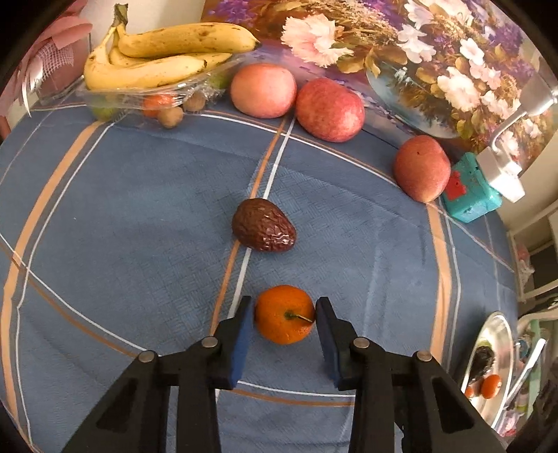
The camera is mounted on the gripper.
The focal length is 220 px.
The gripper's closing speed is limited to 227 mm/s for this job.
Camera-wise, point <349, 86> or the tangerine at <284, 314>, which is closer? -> tangerine at <284, 314>
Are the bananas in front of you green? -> No, they are yellow.
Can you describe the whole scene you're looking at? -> I see a dark blue cloth with orange and white stripes, with several fruits spread over it. Bananas rest on a clear container at the top left, and a floral pattern fills the top right. My black gripper fingers reach in from the bottom, close to an orange fruit and a wrinkled dark one.
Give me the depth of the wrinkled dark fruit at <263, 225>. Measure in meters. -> 0.132
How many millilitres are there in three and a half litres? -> 3500 millilitres
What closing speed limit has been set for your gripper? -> 227 mm/s
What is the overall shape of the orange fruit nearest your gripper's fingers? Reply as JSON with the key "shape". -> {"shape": "round"}
